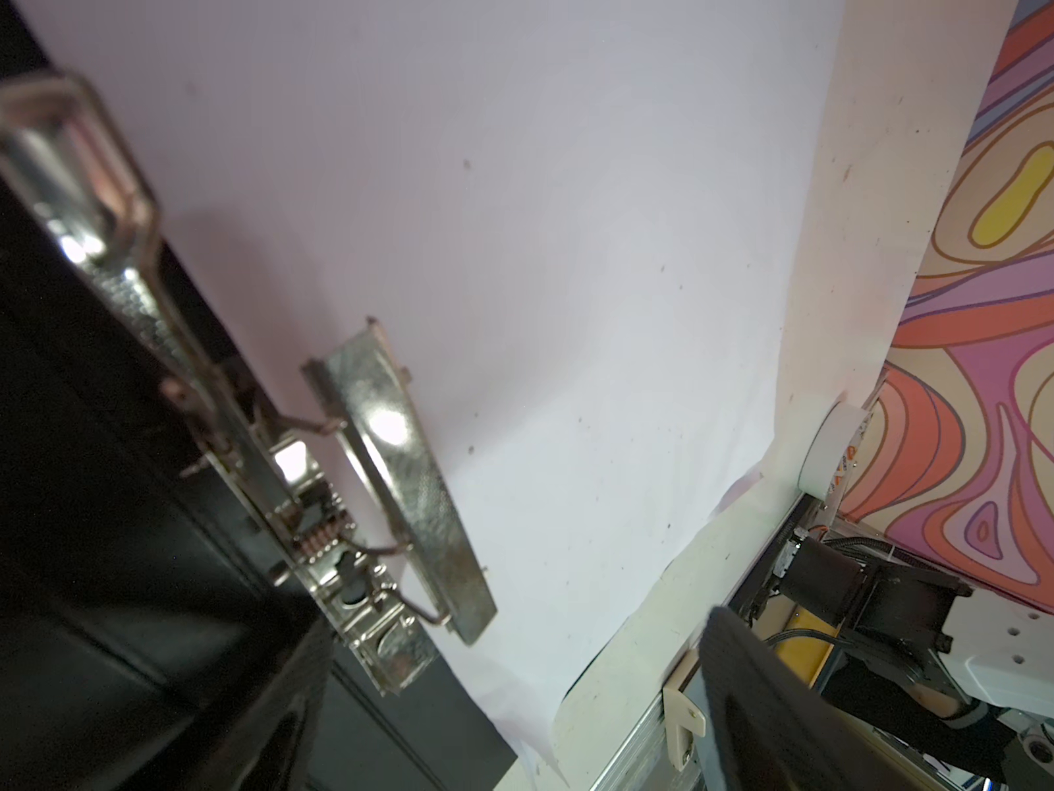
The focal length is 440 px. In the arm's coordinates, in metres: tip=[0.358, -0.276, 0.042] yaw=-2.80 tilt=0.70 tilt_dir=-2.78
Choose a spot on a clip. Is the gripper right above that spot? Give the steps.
Clip: at (399, 480)
Spot straight below the gripper: (486, 625)
Gap right in the picture ≈ -0.016 m
Gap up in the picture ≈ 0.044 m
Picture right, in the arm's axes = (cos(yaw), sin(yaw)) = (cos(-2.80), sin(-2.80)) = (-0.942, -0.335)
Picture up, in the arm's axes = (-sin(yaw), cos(yaw)) = (0.335, -0.942)
Move = gap right × picture right + gap up × picture up = -0.016 × (-0.942, -0.335) + 0.044 × (0.335, -0.942) = (0.030, -0.036) m
Target = tip + move = (0.358, -0.276) + (0.030, -0.036) = (0.388, -0.312) m
Distance to move = √(0.030² + (-0.036)²) = 0.047 m
Lined up (within 0.02 m)? 0.047 ≥ 0.02, so no
